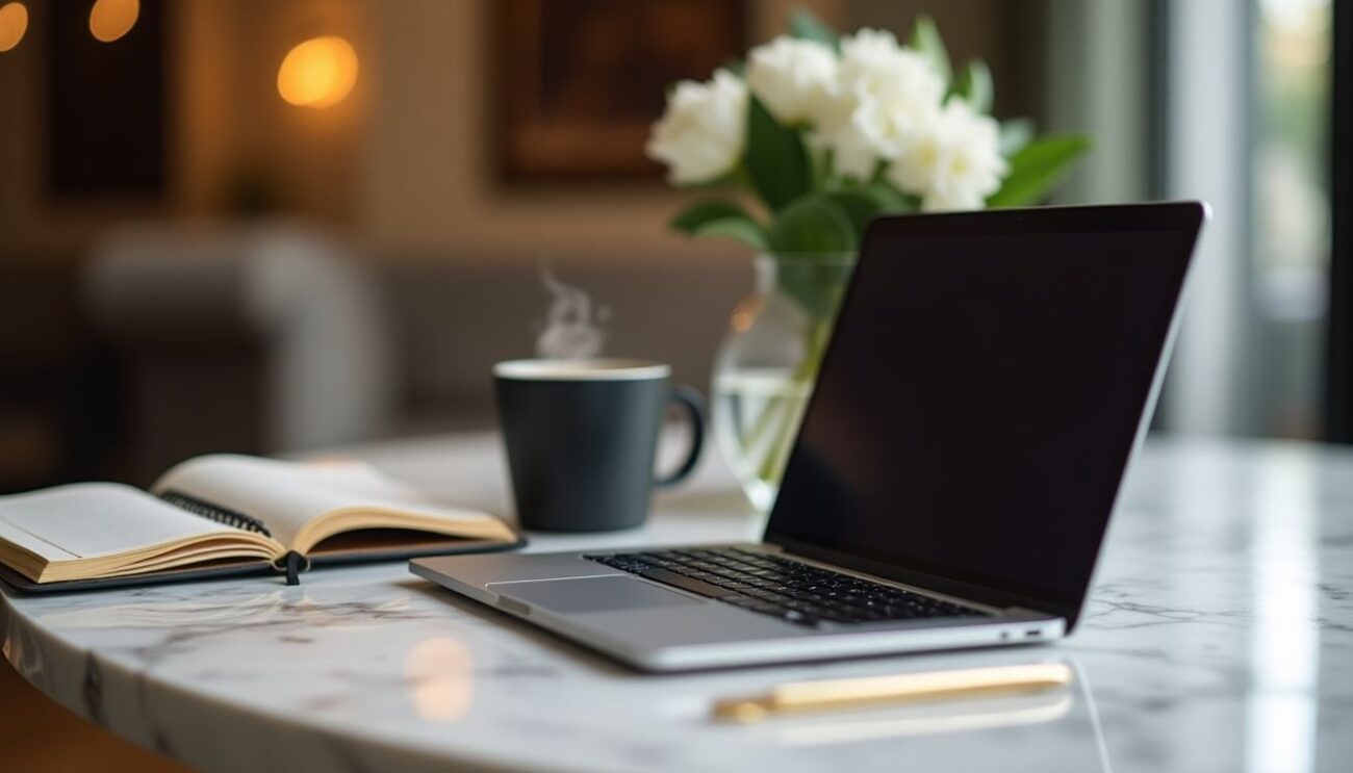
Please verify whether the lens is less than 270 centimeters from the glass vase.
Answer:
yes
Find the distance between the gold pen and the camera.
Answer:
approximately 83.4 centimeters
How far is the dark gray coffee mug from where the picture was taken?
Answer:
approximately 121.3 centimeters
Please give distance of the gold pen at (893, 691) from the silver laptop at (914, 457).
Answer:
approximately 22.7 centimeters
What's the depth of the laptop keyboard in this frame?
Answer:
approximately 97.8 centimeters
